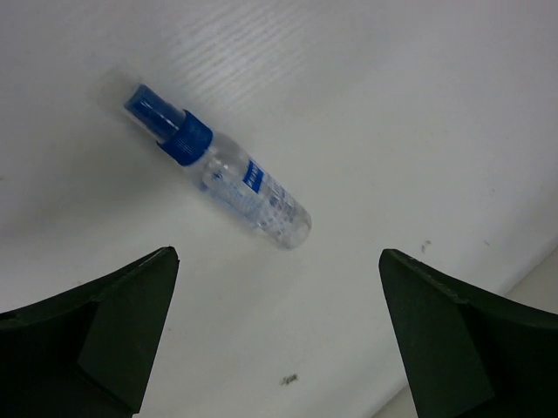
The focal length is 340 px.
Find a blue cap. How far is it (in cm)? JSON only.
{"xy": [187, 138], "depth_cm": 15.9}
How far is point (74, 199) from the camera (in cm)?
16.9
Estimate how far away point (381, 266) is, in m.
0.147
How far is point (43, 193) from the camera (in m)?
0.160
